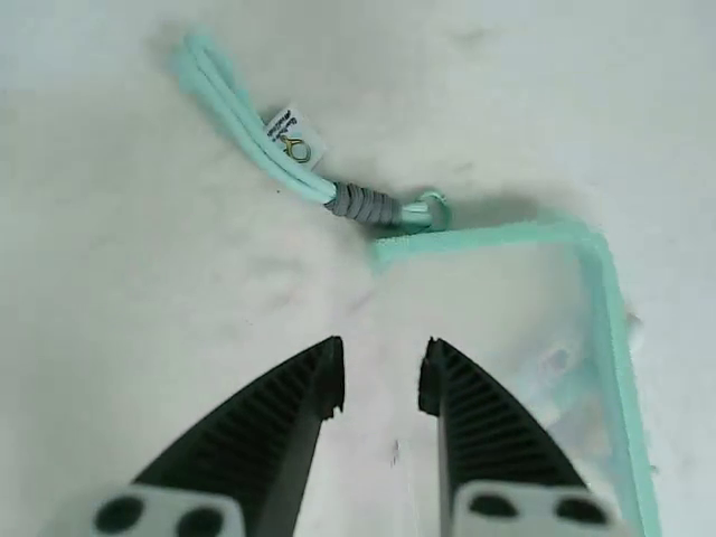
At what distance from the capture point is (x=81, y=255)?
0.220 meters

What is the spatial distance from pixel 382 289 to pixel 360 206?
43mm

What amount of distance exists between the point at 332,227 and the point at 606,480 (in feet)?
0.708

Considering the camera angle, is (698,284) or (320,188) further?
(698,284)

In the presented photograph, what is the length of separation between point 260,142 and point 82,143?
0.075 meters

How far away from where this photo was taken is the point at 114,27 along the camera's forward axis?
0.217 meters

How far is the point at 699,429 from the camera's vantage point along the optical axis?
0.312 meters

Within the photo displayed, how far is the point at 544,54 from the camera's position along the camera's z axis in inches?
10.60

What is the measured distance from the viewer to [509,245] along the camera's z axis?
0.270 m

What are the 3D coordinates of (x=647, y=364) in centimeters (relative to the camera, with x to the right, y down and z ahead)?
(16.4, 5.6, 29.8)

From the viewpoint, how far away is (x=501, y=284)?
0.271 m

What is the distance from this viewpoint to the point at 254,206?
236 millimetres

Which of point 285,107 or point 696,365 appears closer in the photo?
point 285,107

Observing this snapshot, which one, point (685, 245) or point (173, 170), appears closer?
point (173, 170)

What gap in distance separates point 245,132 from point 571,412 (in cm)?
23.0

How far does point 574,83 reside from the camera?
27.4 cm

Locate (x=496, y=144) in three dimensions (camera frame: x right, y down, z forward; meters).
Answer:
(0.067, -0.065, 0.265)

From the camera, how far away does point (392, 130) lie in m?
0.250

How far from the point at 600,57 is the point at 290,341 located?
0.742 ft

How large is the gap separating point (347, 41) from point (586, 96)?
0.442 ft

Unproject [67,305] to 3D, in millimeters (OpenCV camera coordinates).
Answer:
(-131, 16, 220)
